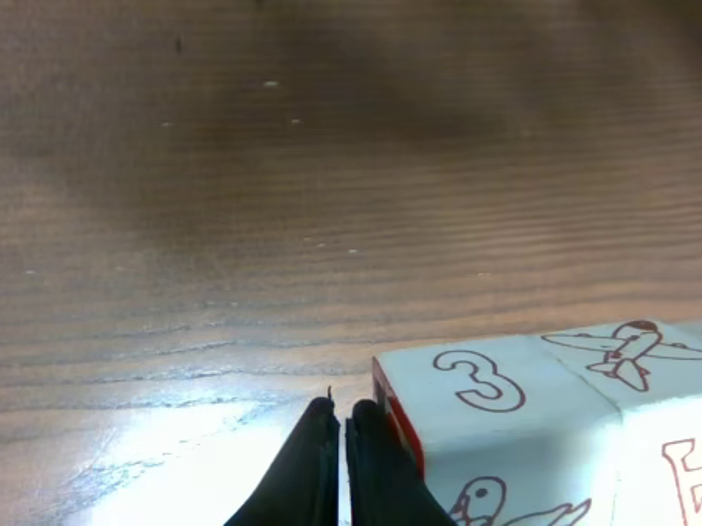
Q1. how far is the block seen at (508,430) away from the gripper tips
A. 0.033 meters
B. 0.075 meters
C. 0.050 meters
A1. A. 0.033 meters

